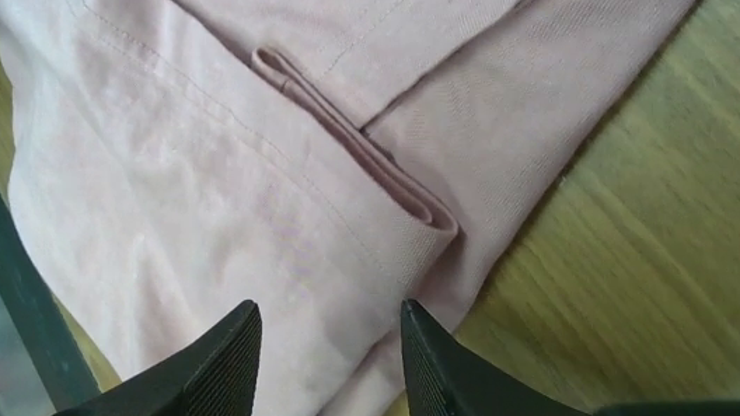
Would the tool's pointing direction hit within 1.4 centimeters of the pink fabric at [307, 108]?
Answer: no
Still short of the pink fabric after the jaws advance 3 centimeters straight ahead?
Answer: yes
